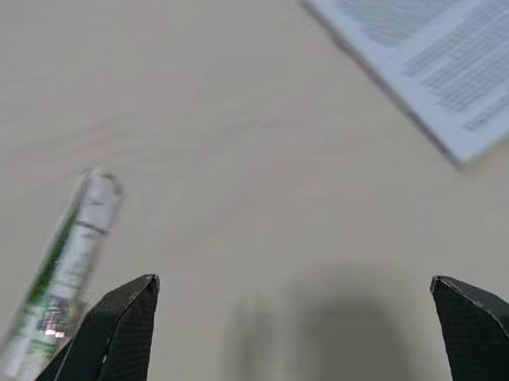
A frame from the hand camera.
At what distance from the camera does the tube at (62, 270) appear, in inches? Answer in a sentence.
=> From the lens, the tube at (62, 270) is about 11.8 inches away.
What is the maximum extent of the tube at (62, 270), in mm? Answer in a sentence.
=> The longest side of the tube at (62, 270) is approximately 143 millimeters.
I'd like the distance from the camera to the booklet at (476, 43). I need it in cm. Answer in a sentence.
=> The range from the camera to the booklet at (476, 43) is 29.9 centimeters.
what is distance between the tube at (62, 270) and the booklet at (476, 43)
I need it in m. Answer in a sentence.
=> A straight line from the tube at (62, 270) to the booklet at (476, 43) would be 0.310 meters long.
